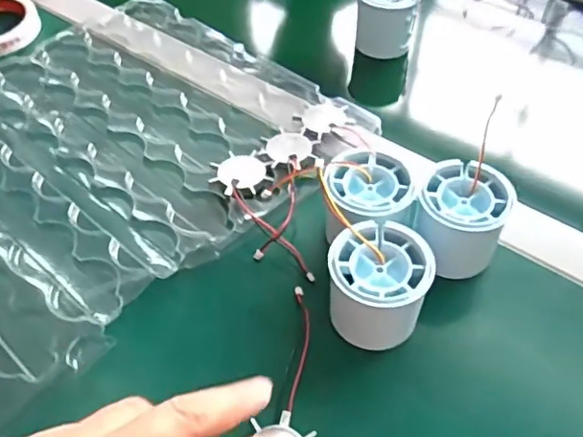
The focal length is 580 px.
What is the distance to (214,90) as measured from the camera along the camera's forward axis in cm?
47.8

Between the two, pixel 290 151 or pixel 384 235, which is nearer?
pixel 384 235

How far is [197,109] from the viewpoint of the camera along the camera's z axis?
0.46 m

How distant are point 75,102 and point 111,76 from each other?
0.04m

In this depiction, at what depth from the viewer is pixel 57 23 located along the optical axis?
1.840 ft

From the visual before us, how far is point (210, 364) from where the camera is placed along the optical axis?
35.6 centimetres

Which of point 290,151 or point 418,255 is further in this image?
point 290,151

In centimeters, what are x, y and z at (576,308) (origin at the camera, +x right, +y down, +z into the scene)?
(17.8, 5.6, 35.9)

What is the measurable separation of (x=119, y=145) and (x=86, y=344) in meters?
0.17

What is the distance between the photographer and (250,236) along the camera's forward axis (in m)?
0.38

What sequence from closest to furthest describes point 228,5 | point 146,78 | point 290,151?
1. point 290,151
2. point 146,78
3. point 228,5

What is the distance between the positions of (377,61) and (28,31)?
323 millimetres

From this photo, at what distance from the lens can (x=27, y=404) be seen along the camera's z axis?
0.30 m

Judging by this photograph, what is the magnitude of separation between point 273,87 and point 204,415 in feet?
1.03

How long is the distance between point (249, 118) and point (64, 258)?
180 mm

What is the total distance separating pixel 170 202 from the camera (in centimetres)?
39.1

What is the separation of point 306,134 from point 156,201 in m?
0.12

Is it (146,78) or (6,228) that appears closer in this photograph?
(6,228)

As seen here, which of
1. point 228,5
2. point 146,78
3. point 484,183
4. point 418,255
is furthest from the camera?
point 228,5

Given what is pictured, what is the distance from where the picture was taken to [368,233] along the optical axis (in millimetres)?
324

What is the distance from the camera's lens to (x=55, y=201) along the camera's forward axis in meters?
0.38

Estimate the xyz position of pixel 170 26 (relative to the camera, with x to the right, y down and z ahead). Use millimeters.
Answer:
(-115, -182, 549)

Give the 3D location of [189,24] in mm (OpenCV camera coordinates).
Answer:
(-95, -180, 539)
